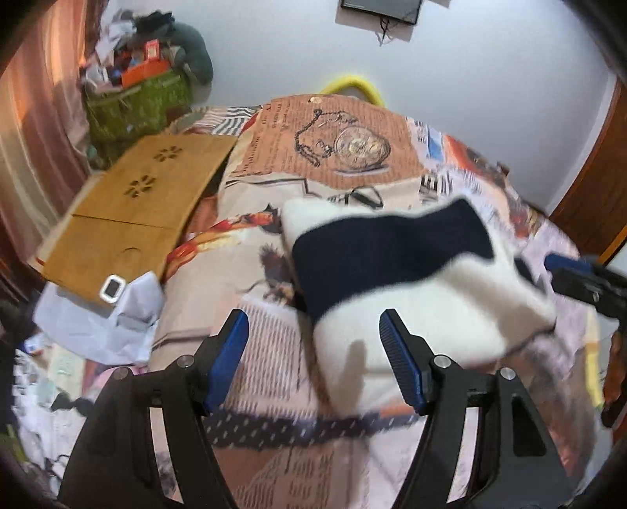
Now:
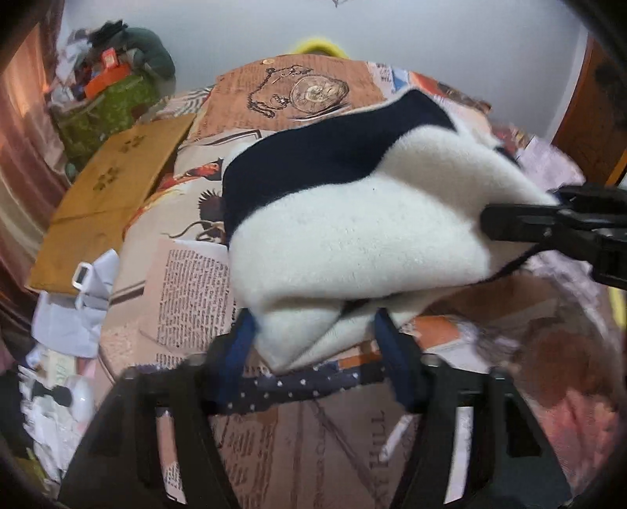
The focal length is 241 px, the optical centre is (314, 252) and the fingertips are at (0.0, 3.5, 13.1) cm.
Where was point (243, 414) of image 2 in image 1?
[305, 447]
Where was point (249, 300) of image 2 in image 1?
[335, 374]
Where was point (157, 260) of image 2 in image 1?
[223, 311]
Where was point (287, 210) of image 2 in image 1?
[369, 311]
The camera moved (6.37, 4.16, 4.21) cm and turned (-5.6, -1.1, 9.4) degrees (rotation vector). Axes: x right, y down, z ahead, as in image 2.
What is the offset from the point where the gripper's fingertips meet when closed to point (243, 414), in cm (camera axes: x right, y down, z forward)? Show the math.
Same point in image 1: (305, 447)
Lens distortion: too large to triangulate
Estimated depth: about 11.9 cm
Right of the camera: about -4.4 cm
Down from the camera: about 10.0 cm
From the fingertips = (right, down, depth) - fingertips = (-4.4, 10.0, 11.9) - (0.0, 3.5, 13.1) = (-4.4, 6.5, -1.2) cm
Between the fingers? no
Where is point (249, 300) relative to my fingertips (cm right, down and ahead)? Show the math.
Same point in image 1: (335, 374)
Lens distortion: small
With the camera's turn undone = (335, 374) rotated by (5.6, 1.1, -9.4) degrees = (356, 341)
Disparity in x = 356 - 249 = 107 px
Pixels from centre = 356 - 314 = 42 px
Depth = (focal length * move right - pixels from centre * move ahead) / disparity = (241 * 6.37 - 42 * 4.21) / 107 = (1535.17 - 176.82) / 107 = 1358.35 / 107 = 12.7 cm
Right of the camera: about -3.6 cm
Down from the camera: about 2.6 cm
From the fingertips = (right, down, depth) - fingertips = (-3.6, 2.6, 12.7) - (0.0, 3.5, 13.1) = (-3.6, -0.9, -0.4) cm
Between the fingers? maybe
